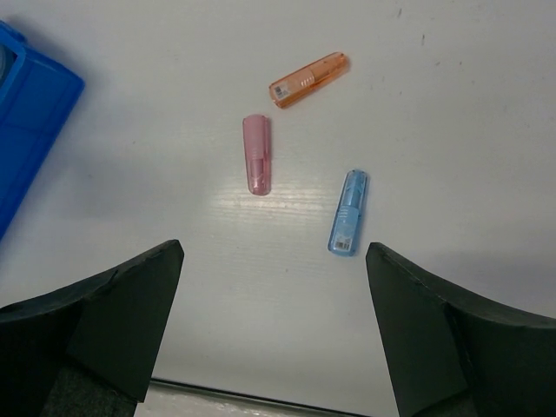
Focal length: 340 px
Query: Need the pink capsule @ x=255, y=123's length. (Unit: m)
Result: I'd say 0.085 m.
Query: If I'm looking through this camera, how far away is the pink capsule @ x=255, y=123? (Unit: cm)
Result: Looks like 36.3 cm.
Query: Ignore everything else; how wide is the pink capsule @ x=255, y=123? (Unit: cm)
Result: 2.6 cm or so.
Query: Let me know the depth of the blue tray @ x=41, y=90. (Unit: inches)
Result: I'd say 15.7 in.
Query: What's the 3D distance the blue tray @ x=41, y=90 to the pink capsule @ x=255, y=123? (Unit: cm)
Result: I'd say 26.4 cm.
